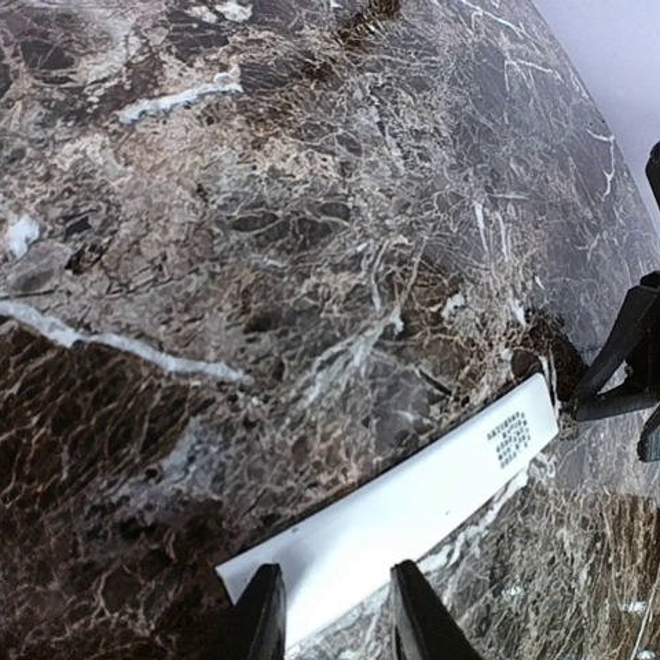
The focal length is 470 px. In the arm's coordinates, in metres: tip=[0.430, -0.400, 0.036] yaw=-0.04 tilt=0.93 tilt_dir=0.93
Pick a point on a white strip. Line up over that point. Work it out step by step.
White strip: pixel (336, 557)
Going straight down, the gripper lands at: (296, 570)
Error right in the image: about 0.012 m
Error up in the image: about 0.002 m
Image right, in the arm's axes = (cos(yaw), sin(yaw)) = (cos(-0.04), sin(-0.04)) = (0.999, -0.040)
Image up, in the arm's axes = (-sin(yaw), cos(yaw)) = (0.040, 0.999)
Move = error right * image right + error up * image up = 0.012 * (0.999, -0.040) + 0.002 * (0.040, 0.999) = (0.012, 0.002) m
Target = tip + move = (0.430, -0.400) + (0.012, 0.002) = (0.442, -0.398) m
Distance to move = sqrt(0.012^2 + 0.002^2) = 0.012 m
Lined up before the move (within 0.02 m)? 0.012 < 0.02, so yes
